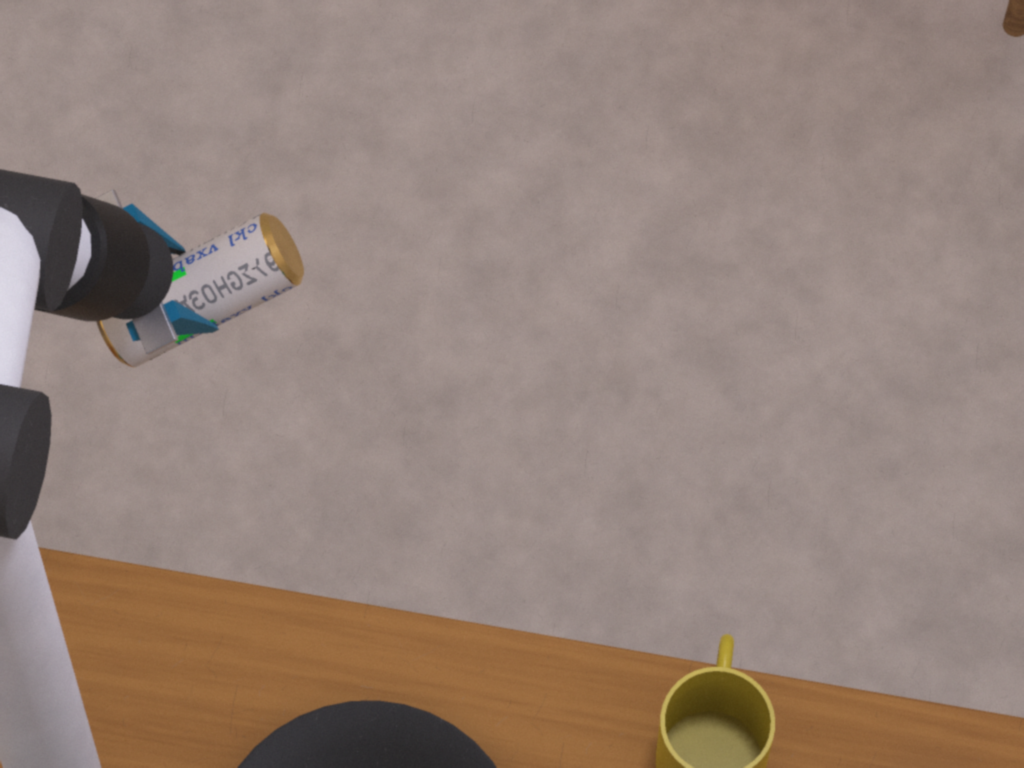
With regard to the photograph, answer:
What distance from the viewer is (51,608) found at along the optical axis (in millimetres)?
1647

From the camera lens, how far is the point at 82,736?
178.7 cm

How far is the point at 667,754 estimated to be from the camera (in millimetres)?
2091

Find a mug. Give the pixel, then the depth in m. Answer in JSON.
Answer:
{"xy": [716, 719], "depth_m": 2.186}

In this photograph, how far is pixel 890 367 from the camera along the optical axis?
318.0 cm

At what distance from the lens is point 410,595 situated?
309.1 cm

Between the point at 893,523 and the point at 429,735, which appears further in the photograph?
the point at 893,523

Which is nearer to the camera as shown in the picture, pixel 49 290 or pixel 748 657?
pixel 49 290

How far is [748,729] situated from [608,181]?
1.180m

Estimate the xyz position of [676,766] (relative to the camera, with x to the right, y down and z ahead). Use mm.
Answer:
(112, 261, 2089)

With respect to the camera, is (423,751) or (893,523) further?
(893,523)

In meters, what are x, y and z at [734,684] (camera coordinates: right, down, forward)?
(0.154, 0.208, 2.119)

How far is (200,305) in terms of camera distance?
6.566 ft

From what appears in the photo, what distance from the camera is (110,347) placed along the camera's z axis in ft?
6.617

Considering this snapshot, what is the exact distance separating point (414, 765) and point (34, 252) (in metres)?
0.631

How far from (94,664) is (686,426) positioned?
1.074 meters

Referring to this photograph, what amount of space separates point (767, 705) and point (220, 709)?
0.398 metres

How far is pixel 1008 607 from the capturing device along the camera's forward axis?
121.20 inches
